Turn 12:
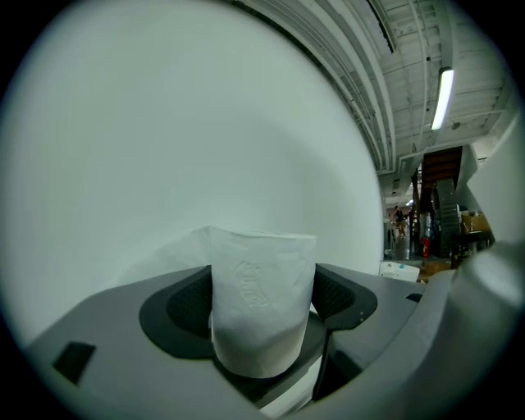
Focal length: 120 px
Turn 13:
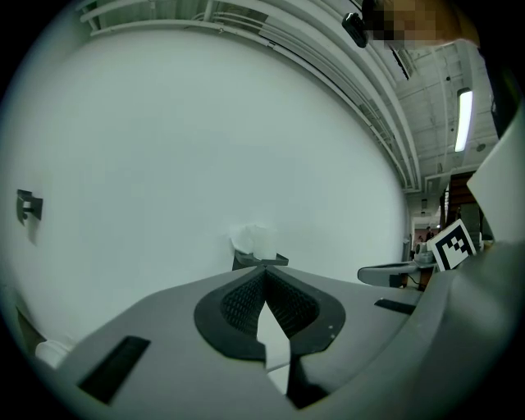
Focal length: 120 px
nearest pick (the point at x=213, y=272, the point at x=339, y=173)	the point at x=213, y=272
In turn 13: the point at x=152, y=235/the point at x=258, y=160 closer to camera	the point at x=152, y=235
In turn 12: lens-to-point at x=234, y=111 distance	0.140 m
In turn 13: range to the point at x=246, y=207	0.438 m
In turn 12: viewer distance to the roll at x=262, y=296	0.066 m
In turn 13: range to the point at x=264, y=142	0.495 m
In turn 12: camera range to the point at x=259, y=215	0.147 m
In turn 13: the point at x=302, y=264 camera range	0.527 m
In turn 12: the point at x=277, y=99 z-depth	0.203 m
